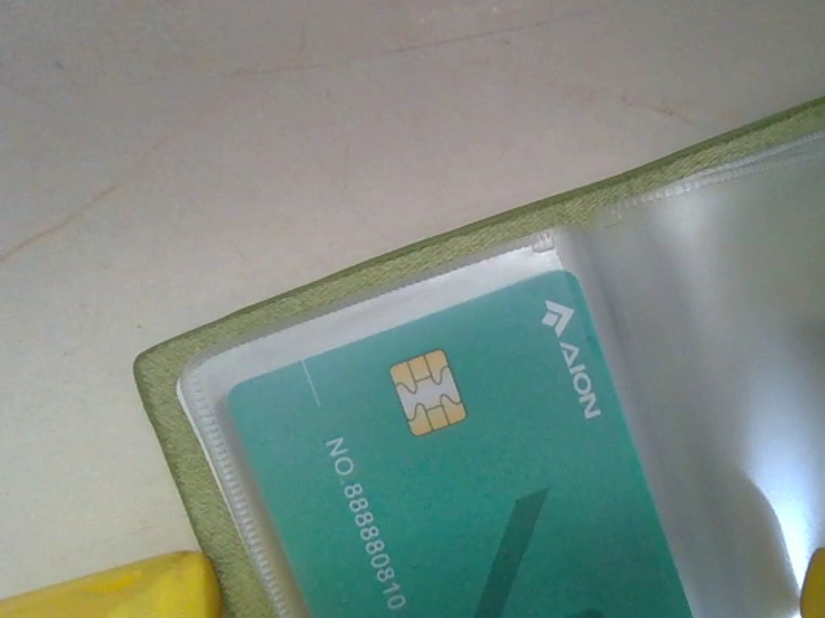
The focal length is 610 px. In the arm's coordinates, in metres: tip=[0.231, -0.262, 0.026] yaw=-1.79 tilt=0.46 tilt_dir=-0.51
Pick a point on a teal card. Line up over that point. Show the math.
Teal card: pixel (443, 463)
Going straight down, the gripper lands at: (507, 579)
Gap right in the image ≈ -0.009 m
Gap up in the image ≈ 0.018 m
Image right, in the arm's axes = (cos(yaw), sin(yaw)) = (cos(-1.79), sin(-1.79)) = (-0.217, -0.976)
Image up, in the arm's axes = (-sin(yaw), cos(yaw)) = (0.976, -0.217)
Move = gap right × image right + gap up × image up = -0.009 × (-0.217, -0.976) + 0.018 × (0.976, -0.217) = (0.020, 0.005) m
New position = tip + move = (0.231, -0.262) + (0.020, 0.005) = (0.251, -0.257) m
Length of the move = √(0.020² + 0.005²) = 0.021 m
Lined up before the move (within 0.02 m)? 0.021 ≥ 0.02, so no
